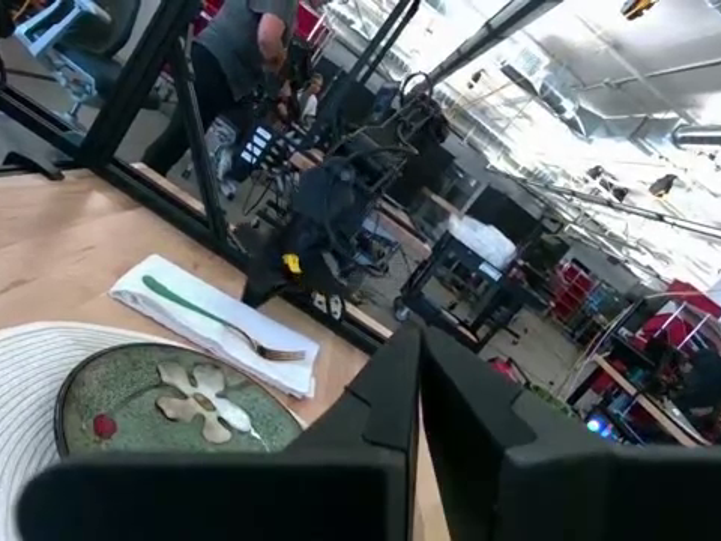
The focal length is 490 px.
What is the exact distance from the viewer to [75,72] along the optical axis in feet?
7.580

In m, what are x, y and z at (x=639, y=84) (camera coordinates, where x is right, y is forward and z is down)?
(2.539, 4.374, -1.689)

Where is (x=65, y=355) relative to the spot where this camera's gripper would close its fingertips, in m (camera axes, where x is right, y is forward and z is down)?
(-0.241, 0.270, 0.047)

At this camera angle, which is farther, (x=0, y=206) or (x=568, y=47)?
(x=568, y=47)

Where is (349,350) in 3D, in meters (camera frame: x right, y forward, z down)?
(-0.017, 0.756, 0.124)

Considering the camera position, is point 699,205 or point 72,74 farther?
point 699,205

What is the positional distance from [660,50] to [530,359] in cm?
273.4

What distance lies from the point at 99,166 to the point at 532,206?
4684 mm

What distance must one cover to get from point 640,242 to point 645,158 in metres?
0.820

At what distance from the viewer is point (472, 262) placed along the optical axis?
3.810m

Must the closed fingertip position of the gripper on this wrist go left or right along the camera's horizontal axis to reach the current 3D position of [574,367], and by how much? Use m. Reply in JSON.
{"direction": "right", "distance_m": 1.892}

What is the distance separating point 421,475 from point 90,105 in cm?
254.8

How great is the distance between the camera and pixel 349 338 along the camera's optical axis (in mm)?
793

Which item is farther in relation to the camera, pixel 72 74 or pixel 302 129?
pixel 302 129

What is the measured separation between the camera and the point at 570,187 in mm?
4850

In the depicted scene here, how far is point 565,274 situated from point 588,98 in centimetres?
181.3

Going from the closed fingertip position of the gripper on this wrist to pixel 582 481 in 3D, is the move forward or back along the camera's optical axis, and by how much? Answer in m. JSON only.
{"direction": "back", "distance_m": 0.068}

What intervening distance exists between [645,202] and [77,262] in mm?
5280

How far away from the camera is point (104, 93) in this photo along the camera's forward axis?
2.370 metres

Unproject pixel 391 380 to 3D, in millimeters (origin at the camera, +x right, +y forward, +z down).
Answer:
(5, 77, 17)

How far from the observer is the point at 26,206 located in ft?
1.745

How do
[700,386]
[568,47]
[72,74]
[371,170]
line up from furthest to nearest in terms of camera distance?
[568,47], [700,386], [72,74], [371,170]

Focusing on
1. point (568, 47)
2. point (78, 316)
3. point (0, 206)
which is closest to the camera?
point (78, 316)

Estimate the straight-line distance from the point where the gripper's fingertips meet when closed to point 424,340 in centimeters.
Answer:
1.5

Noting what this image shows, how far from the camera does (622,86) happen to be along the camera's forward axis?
4517 millimetres

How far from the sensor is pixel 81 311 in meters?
0.442

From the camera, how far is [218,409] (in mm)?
426
